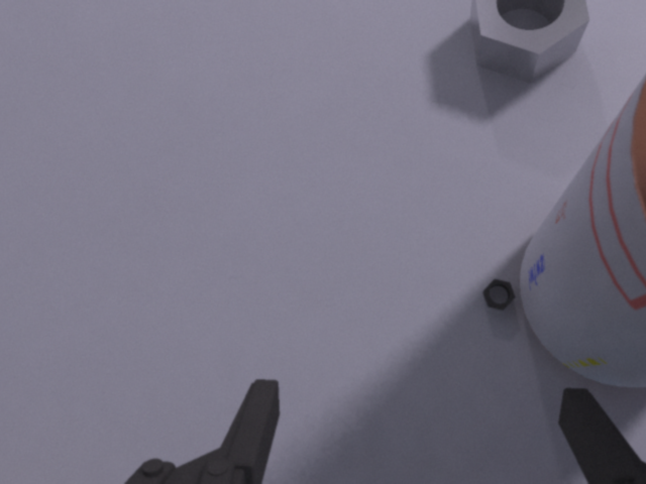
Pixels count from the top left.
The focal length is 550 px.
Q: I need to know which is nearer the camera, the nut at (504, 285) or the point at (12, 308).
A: the nut at (504, 285)
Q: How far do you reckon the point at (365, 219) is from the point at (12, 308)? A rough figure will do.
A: 148 mm
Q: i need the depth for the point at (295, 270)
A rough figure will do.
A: 211 mm
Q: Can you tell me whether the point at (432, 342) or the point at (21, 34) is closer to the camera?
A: the point at (432, 342)
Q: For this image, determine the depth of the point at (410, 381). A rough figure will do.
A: 193 mm
